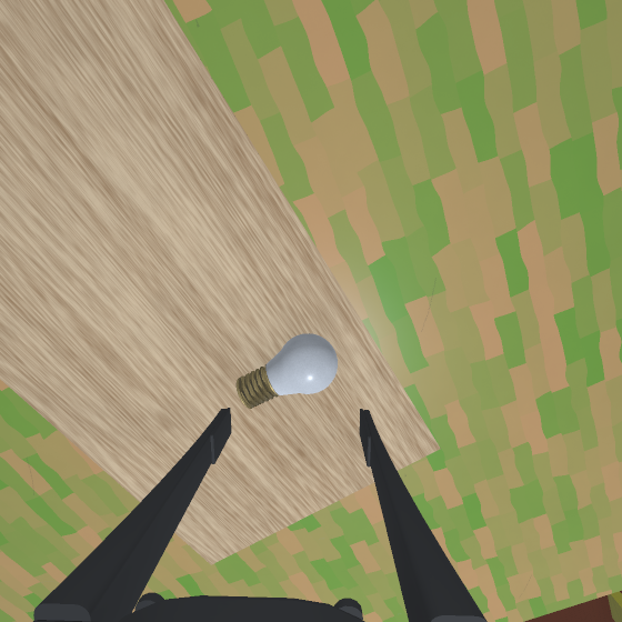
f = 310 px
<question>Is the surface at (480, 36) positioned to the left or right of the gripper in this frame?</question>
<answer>Right.</answer>
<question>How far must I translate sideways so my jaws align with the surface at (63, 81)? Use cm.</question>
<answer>14.3 cm left.</answer>
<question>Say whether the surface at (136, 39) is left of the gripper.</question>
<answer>Yes.</answer>
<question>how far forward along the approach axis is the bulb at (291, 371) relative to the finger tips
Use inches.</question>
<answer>2.4 in.</answer>
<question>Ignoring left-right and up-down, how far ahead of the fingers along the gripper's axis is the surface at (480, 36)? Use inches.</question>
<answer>2.9 in.</answer>
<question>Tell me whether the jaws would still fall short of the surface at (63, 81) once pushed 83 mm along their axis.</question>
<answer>No.</answer>
